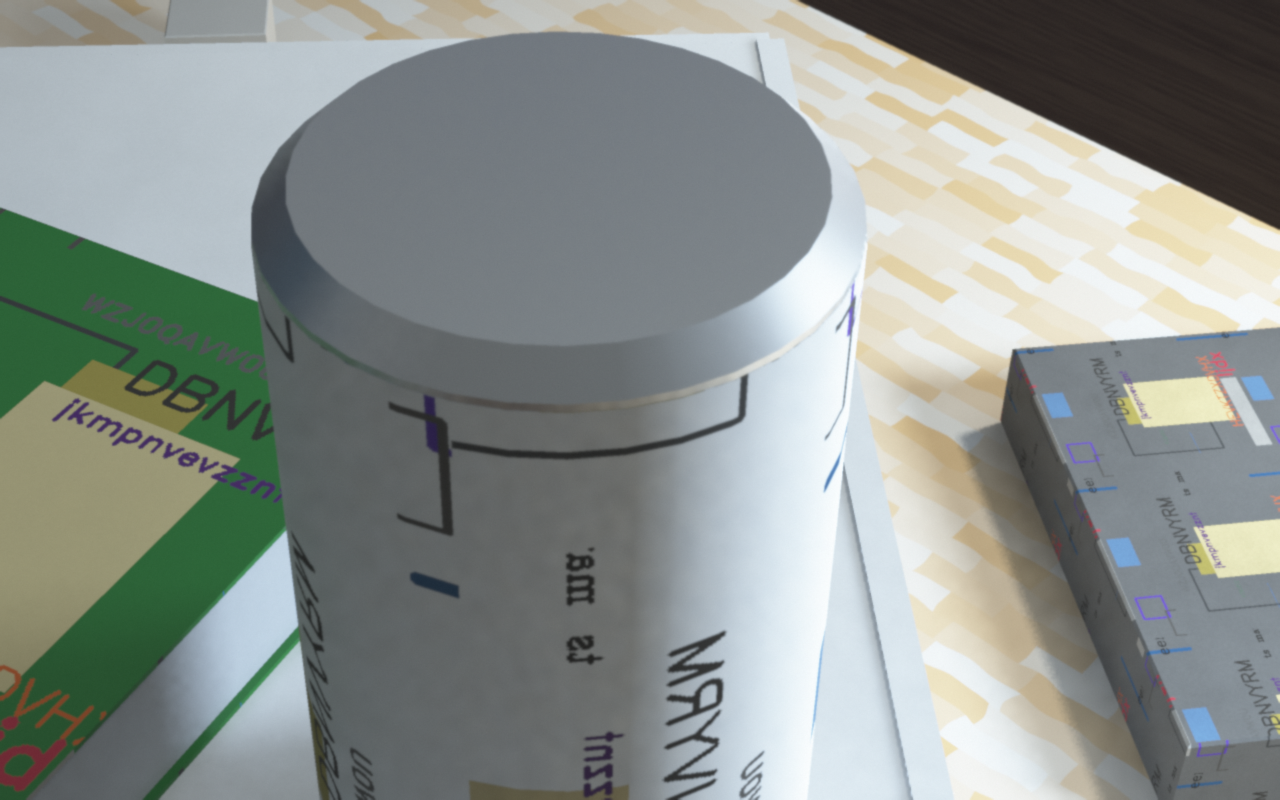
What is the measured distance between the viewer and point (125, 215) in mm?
427

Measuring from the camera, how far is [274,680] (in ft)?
1.10

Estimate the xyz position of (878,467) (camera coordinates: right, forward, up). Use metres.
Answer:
(0.042, 0.374, -0.012)

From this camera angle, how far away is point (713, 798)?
253 millimetres

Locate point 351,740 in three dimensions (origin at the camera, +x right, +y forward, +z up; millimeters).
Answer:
(-34, 254, -40)

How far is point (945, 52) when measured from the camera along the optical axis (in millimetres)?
2529

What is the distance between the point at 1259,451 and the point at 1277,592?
61mm

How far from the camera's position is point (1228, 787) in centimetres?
58.6

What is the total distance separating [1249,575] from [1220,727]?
0.06m

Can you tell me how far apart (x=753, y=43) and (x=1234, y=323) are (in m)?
0.34

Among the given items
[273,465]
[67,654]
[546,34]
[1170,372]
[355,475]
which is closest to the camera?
[355,475]

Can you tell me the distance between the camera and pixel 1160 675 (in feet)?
1.94

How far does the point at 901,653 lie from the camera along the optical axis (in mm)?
341

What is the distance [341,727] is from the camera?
0.837ft

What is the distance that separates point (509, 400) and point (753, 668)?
54 millimetres

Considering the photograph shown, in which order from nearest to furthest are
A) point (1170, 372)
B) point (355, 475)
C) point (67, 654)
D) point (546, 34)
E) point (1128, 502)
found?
point (355, 475), point (546, 34), point (67, 654), point (1128, 502), point (1170, 372)

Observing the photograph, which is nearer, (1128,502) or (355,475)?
(355,475)

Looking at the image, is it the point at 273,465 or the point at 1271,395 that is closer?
the point at 273,465

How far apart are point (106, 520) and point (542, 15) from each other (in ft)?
2.03

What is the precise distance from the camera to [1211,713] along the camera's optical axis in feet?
1.90

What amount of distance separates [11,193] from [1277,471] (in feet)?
1.30

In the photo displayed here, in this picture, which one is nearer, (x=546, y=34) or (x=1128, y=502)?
(x=546, y=34)

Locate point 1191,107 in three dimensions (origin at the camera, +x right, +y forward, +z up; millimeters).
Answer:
(630, 2448, 334)
